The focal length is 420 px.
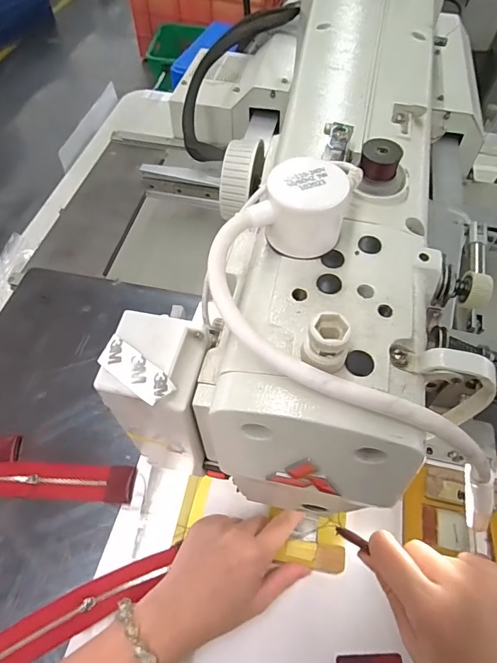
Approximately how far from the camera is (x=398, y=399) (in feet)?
0.544

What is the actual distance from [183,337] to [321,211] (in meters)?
0.090

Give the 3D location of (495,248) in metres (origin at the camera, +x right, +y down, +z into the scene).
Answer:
(0.320, -0.108, 0.541)

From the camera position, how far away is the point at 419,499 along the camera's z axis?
39.5 cm

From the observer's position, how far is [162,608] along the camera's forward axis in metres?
0.306

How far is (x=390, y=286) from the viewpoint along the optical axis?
207mm

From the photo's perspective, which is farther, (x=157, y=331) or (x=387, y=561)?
(x=387, y=561)

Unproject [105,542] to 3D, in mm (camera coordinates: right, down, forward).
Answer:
(-129, 190, 377)

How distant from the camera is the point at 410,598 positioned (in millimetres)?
231

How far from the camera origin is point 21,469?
0.415 m

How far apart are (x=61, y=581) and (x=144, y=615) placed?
0.102 metres

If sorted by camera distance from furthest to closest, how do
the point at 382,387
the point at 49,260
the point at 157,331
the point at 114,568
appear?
the point at 49,260 > the point at 114,568 > the point at 157,331 > the point at 382,387

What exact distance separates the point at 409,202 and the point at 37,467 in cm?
40.9

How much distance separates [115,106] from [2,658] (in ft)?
3.457

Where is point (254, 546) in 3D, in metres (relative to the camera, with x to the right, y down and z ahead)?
(0.005, 0.164, 0.319)

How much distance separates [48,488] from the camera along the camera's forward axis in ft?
1.321

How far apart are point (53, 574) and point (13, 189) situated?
7.722 feet

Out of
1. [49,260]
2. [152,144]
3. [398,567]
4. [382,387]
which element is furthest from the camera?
[152,144]

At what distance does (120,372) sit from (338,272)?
0.116m

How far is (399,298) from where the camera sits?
20.3 cm

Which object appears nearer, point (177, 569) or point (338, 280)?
point (338, 280)

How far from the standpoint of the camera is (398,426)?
16.7 cm
